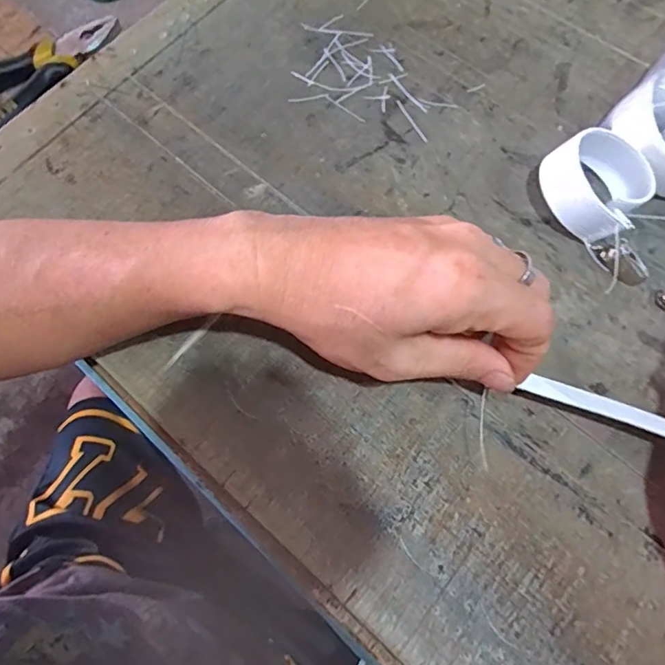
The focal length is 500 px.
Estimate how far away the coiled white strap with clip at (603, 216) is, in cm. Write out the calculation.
Endpoints: (611, 132), (612, 277)
True size ≈ 8.2 cm
Apparent size = √((612 - 611)² + (277 - 132)²) = 145 px
Distance from the camera = focal length × true size / apparent size = 500 × 8.2 / 145 = 28.3 cm
